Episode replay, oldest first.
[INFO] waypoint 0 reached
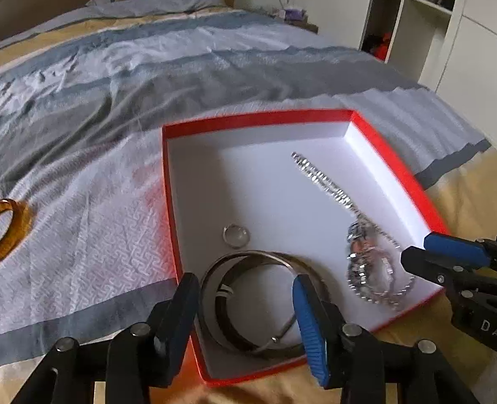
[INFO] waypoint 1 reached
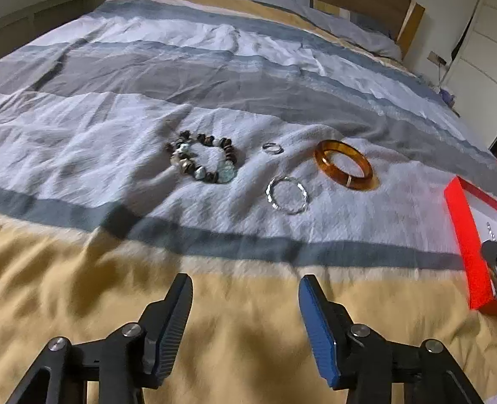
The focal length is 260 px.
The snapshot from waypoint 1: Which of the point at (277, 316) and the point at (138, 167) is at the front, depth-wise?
The point at (277, 316)

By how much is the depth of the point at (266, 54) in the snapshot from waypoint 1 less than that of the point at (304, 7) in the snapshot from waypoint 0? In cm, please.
95.4cm

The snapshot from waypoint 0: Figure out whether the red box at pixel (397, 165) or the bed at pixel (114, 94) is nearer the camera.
The red box

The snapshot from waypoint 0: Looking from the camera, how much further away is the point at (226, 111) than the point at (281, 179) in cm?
~6.9cm

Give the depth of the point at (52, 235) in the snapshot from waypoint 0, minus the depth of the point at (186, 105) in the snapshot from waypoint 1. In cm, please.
-12.8cm

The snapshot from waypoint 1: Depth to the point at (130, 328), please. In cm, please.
~7.1cm

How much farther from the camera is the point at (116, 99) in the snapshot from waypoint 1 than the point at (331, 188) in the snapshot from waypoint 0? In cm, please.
4.4cm

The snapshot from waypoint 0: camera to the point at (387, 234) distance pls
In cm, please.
~20.7cm

